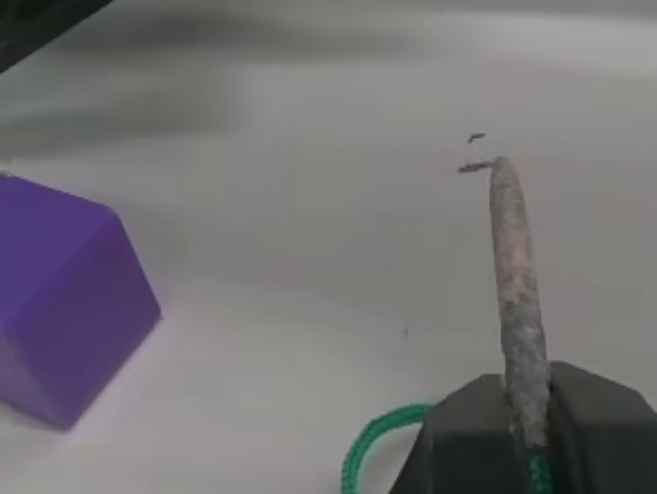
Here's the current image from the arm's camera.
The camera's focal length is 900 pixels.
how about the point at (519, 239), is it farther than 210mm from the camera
no
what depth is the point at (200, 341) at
170mm
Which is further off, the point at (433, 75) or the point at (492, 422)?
the point at (433, 75)
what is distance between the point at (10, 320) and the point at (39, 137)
88mm
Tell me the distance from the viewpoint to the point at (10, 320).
142mm
